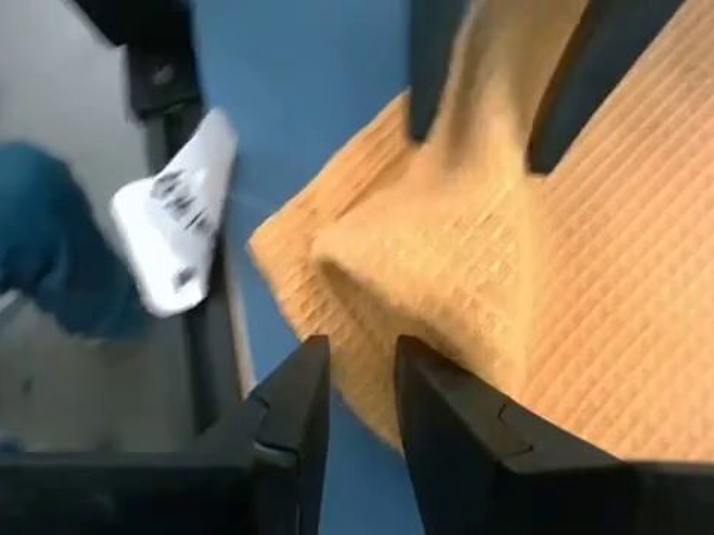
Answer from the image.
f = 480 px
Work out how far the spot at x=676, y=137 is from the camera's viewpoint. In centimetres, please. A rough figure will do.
12 cm

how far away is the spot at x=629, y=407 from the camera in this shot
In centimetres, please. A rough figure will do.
11 cm

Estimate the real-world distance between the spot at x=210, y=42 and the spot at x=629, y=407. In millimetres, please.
142 mm

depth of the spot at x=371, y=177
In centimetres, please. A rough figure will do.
12 cm

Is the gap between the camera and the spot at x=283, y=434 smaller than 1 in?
no

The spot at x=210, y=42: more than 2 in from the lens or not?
yes

